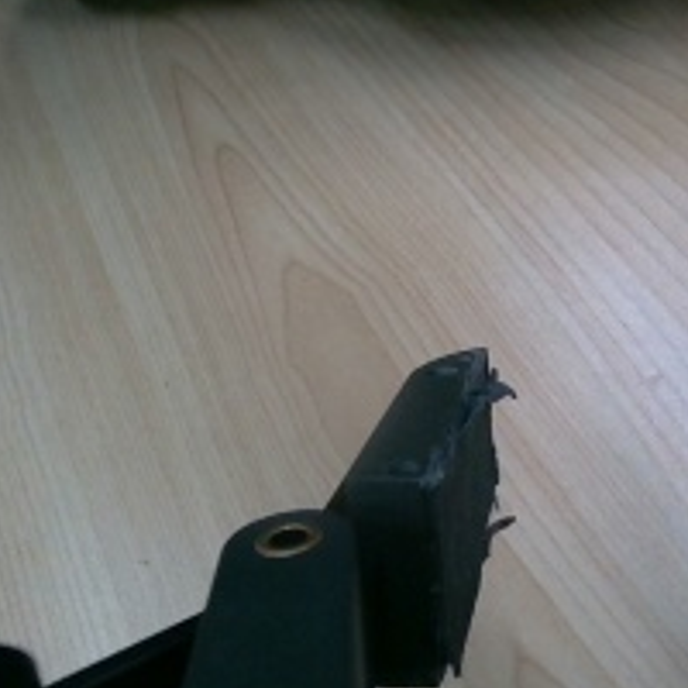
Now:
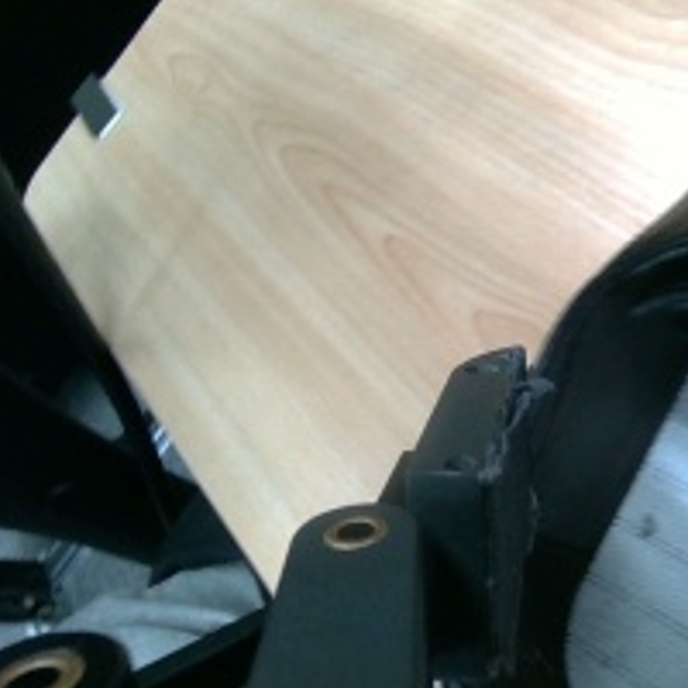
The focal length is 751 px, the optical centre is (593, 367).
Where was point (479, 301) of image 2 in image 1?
[299, 249]
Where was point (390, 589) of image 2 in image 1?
on the gripper
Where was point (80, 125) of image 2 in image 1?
out of view
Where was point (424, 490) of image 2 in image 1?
on the gripper
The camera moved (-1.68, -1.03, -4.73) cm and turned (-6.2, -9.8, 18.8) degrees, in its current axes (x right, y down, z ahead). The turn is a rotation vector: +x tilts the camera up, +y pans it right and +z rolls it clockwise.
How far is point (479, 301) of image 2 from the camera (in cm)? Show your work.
In image 1: (299, 249)
Lens distortion: small
With the camera's turn undone = (299, 249) rotated by (6.2, 9.8, -18.8) degrees = (400, 252)
Shift in x = 400 − 479 = -79 px
Pixels from centre = 400 − 593 = -193 px
Depth = (focal length × move right − pixels from centre × move ahead) ÷ shift = (751 × (-1.68) − (-193) × (-4.73)) ÷ (-79) = (-1261.68 − 912.89) ÷ (-79) = -2174.57 ÷ (-79) = 27.5 cm
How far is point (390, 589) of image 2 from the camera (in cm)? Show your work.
In image 1: it moves with the camera, so can't triangulate
Estimated depth ≈ 6.2 cm
